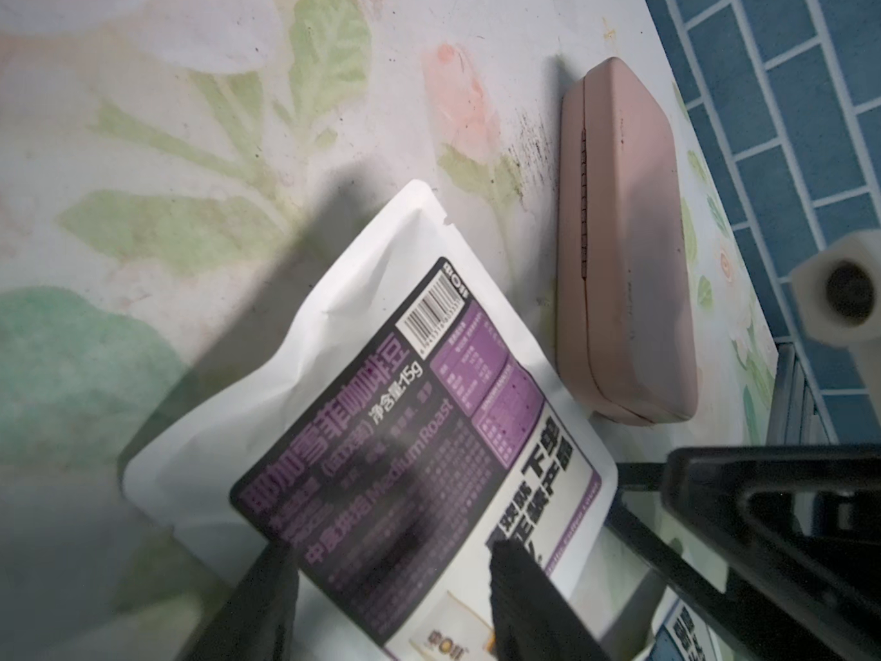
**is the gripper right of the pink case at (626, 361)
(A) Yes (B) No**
B

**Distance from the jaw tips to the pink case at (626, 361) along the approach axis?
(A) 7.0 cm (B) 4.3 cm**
A

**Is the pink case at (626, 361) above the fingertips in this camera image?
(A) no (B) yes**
B

